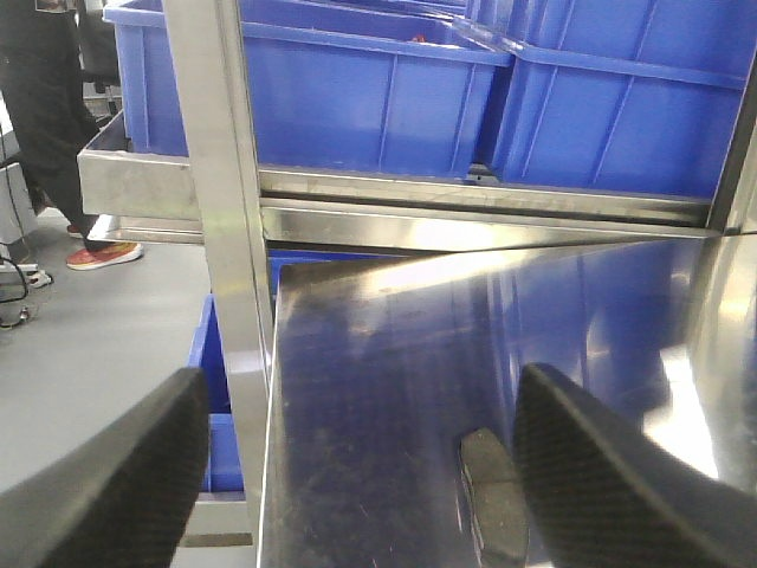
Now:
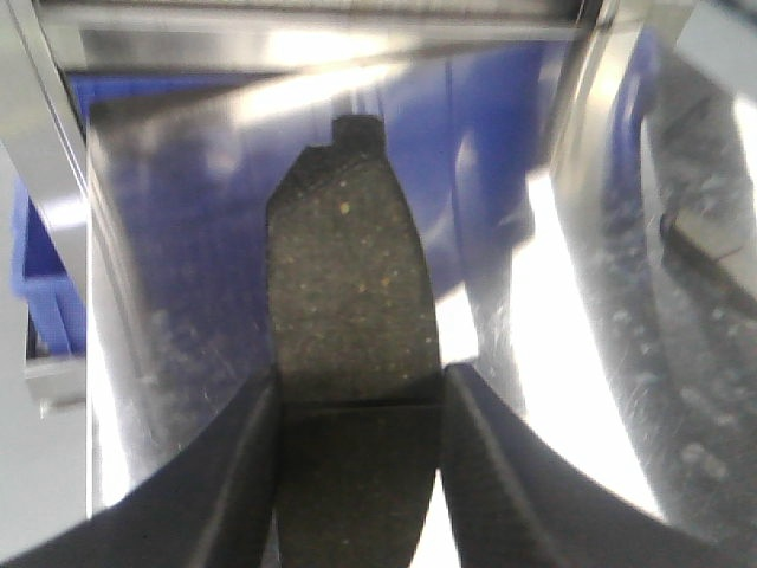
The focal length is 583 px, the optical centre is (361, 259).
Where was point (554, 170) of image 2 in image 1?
[691, 350]
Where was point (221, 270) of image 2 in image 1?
[374, 403]
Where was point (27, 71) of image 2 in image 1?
[242, 242]
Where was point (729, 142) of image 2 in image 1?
out of view
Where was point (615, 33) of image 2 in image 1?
[747, 237]
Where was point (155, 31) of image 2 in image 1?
[338, 218]
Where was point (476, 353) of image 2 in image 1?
hidden
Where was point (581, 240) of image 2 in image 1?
[719, 414]
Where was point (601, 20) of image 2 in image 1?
[730, 226]
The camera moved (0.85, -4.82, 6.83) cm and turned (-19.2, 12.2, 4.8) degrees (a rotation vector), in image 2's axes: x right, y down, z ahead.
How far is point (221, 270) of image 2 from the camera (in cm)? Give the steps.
In image 1: (374, 403)
Lens distortion: small
Corrected for the turn = (374, 403) rotated by (19.2, -12.2, -4.8) degrees = (253, 209)
Shift in y = 209 − 270 = -61 px
Pixels from centre = 209 − 259 = -50 px
Depth = (focal length × move down − pixels from centre × move ahead) ÷ shift = (583 × (-4.82) − (-50) × 6.83) ÷ (-61) = (-2810.06 − (-341.5)) ÷ (-61) = -2468.56 ÷ (-61) = 40.5 cm
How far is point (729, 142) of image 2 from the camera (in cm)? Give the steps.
In image 1: out of view, so can't triangulate
Depth ≈ 53.3 cm
